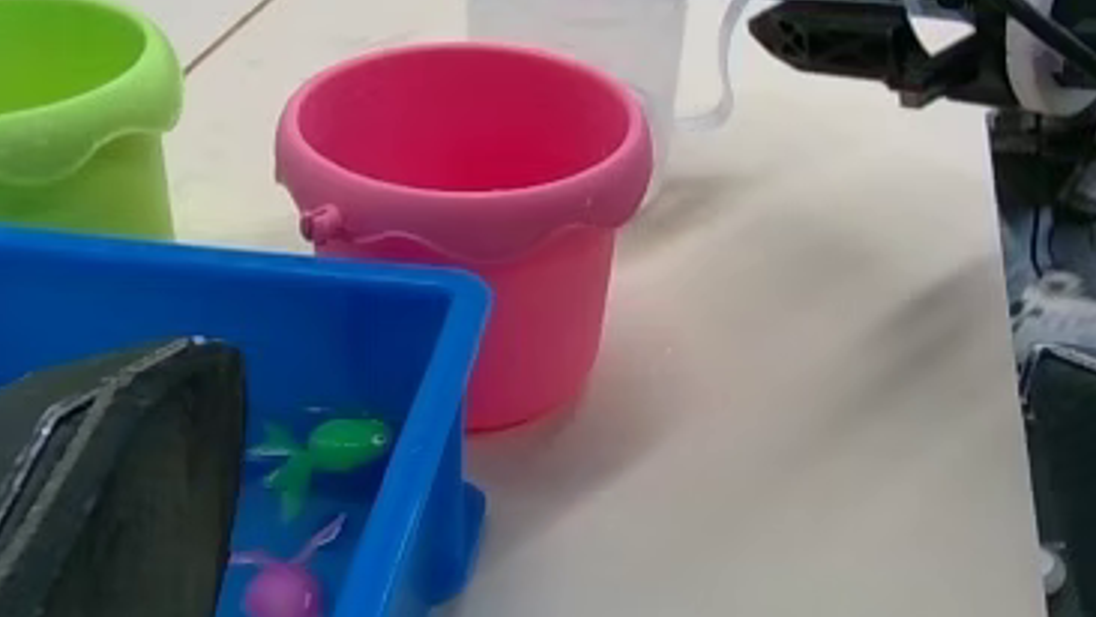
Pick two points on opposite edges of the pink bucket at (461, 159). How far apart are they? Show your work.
Real span: about 11.2 cm
Edges: (370, 54), (601, 318)
Apparent span = sqrt((601 - 370)^2 + (318 - 54)^2) = 351 px
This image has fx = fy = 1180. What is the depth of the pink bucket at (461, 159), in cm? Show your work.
Depth = focal length * real span / apparent span = 1180 * 11.2 / 351 = 37.7 cm
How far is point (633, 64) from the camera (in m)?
0.441
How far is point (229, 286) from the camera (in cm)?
29.9
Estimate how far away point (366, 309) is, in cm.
29.6
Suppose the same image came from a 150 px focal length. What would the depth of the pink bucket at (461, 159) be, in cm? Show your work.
Depth = focal length * real span / apparent span = 150 * 11.2 / 351 = 4.8 cm
